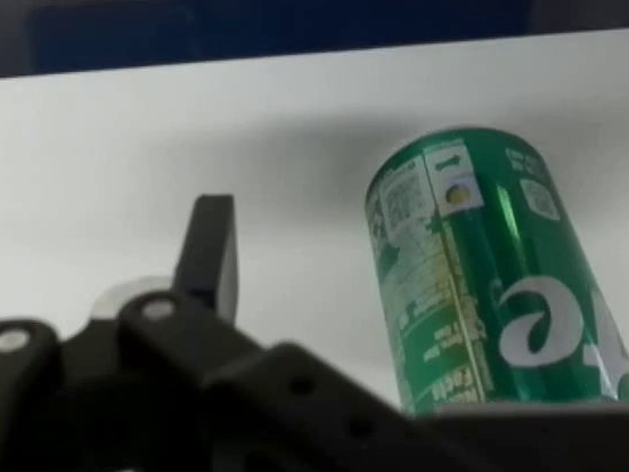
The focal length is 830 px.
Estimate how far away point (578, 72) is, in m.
0.24
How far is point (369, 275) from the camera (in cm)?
28.5
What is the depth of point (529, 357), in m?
0.19
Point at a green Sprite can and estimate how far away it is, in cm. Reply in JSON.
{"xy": [500, 324], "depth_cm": 19.3}
